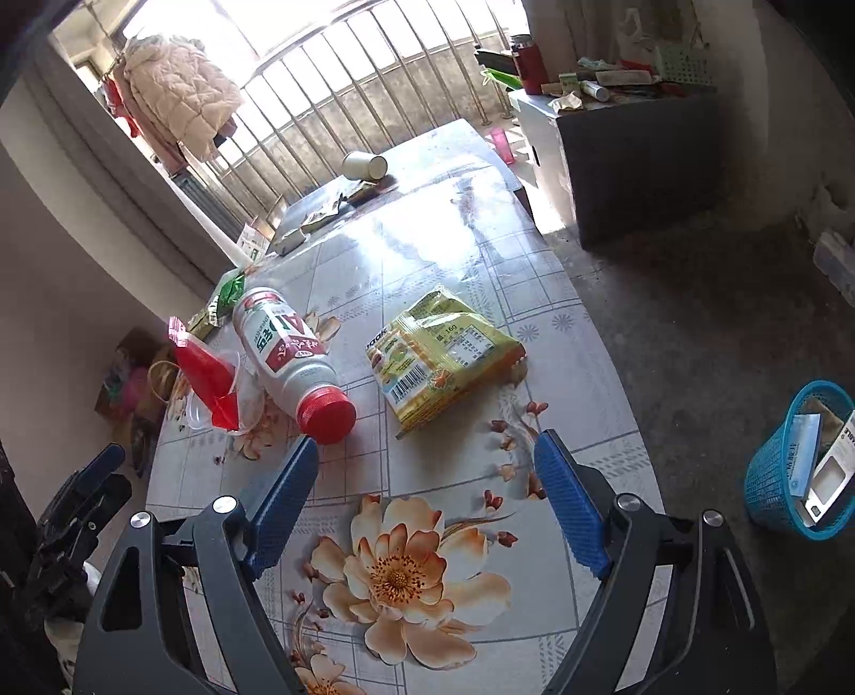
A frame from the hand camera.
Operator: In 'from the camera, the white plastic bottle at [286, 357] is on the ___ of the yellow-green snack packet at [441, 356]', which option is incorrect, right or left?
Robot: Right.
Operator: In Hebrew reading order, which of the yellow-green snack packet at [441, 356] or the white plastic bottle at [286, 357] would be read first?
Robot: The yellow-green snack packet.
